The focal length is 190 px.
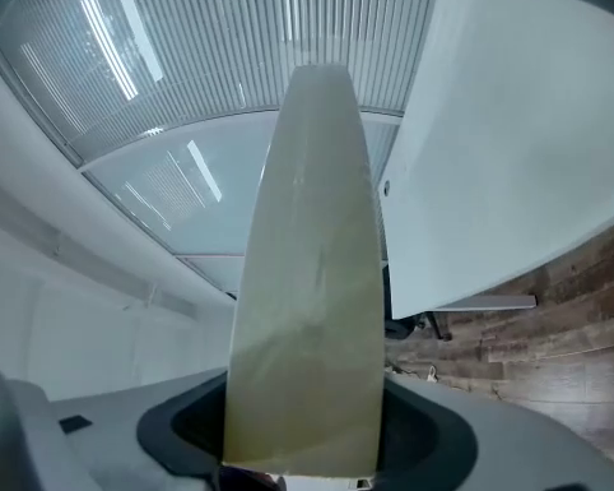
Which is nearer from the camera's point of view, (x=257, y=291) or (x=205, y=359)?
(x=257, y=291)

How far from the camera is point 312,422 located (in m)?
0.060

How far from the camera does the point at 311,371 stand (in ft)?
0.231

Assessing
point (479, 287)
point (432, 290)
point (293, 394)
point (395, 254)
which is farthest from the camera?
point (395, 254)

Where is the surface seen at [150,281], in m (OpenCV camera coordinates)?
(-2.166, 0.439, 2.207)

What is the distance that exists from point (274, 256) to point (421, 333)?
1.878 m

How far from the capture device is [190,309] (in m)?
3.179

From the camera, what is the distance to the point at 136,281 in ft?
6.874

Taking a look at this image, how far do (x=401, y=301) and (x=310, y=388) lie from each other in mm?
586

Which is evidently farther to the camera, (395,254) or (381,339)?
(395,254)

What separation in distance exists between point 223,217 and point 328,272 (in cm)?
116.5

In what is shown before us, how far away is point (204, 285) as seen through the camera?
2.197 meters

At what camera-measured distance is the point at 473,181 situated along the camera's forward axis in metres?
0.283

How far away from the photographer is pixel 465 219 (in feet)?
1.006

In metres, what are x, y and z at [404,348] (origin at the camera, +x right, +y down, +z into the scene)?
(1.021, 1.048, 1.692)

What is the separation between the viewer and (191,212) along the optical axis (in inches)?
42.36

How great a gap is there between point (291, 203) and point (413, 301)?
20.55 inches

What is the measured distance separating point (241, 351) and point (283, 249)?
52 millimetres

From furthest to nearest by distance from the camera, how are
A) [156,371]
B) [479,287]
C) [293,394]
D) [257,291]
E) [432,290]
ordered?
[156,371] → [432,290] → [479,287] → [257,291] → [293,394]

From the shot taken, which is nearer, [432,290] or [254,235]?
[254,235]

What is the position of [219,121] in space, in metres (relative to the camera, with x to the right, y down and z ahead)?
(-0.315, -0.461, 0.624)

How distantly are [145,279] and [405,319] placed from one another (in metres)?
3.050

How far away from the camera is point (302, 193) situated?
10.6 cm
